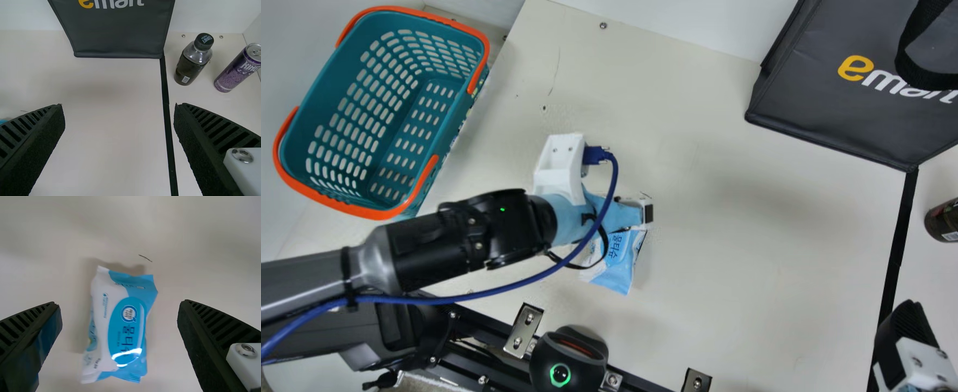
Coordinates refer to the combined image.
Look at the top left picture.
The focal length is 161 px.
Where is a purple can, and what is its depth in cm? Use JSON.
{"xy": [240, 68], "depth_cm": 39.1}
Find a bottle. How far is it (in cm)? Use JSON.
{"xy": [193, 61], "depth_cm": 39.4}
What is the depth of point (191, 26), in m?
0.582
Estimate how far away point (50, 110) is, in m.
0.100
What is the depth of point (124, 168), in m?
0.397
